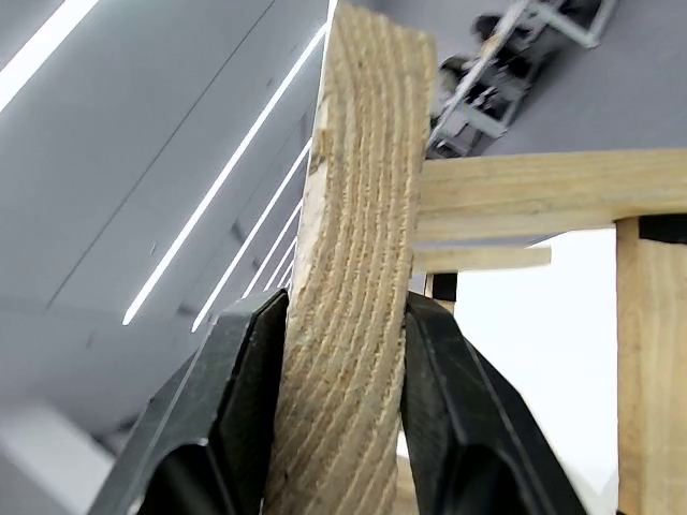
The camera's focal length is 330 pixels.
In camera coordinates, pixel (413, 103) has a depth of 8.7 cm.
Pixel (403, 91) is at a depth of 8.6 cm.
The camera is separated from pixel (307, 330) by 7.2 cm.
